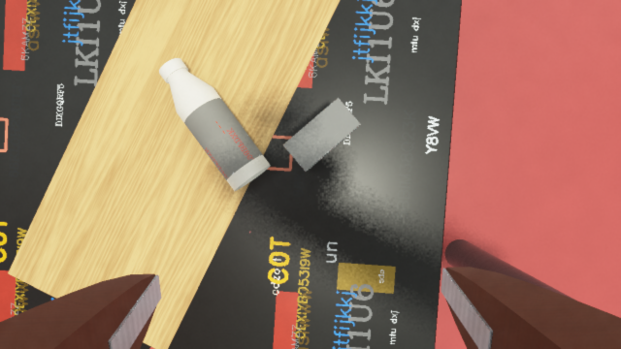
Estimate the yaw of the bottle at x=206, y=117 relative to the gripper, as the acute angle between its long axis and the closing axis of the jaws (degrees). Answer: 55
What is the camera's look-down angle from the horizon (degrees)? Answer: 88
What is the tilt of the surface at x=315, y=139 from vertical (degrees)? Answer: 90
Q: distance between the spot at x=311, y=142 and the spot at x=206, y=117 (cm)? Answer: 13
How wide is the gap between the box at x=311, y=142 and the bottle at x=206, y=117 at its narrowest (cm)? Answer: 3
